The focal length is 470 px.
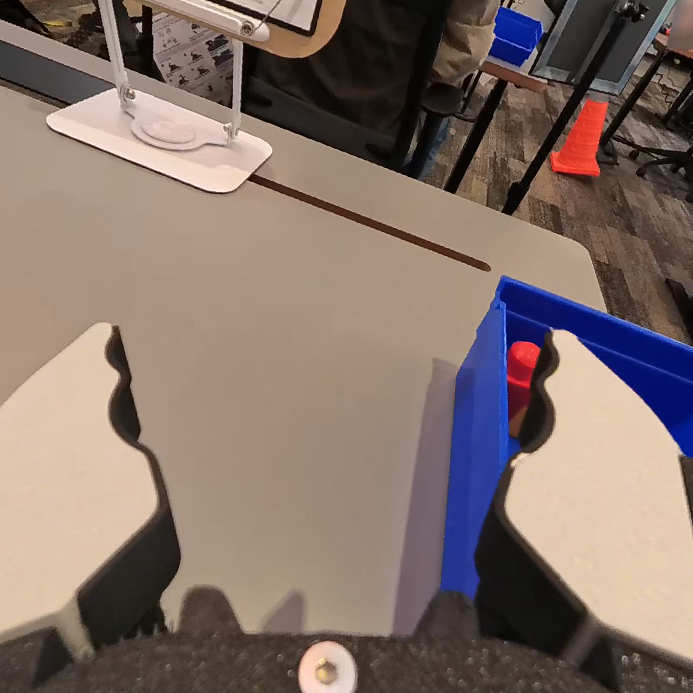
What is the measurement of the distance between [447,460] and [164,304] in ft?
0.85

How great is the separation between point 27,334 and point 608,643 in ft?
1.23

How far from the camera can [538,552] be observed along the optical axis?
6.6cm

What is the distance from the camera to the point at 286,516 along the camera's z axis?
0.29 m

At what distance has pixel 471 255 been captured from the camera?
0.59 metres

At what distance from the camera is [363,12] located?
41.42 inches

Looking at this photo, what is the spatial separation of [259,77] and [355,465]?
118.2 centimetres

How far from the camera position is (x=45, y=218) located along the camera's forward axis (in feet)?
1.35

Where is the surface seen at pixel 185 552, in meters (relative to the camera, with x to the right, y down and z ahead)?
(-0.091, 0.115, 0.259)

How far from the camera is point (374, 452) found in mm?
344

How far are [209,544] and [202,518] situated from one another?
0.02 meters

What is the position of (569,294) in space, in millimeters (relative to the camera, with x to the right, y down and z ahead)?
(272, -64, 588)

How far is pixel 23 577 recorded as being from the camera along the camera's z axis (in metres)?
0.06

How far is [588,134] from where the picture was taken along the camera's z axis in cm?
310.4

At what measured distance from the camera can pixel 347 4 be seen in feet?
3.44

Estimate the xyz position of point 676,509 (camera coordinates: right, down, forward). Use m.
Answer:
(0.051, 0.025, 0.074)
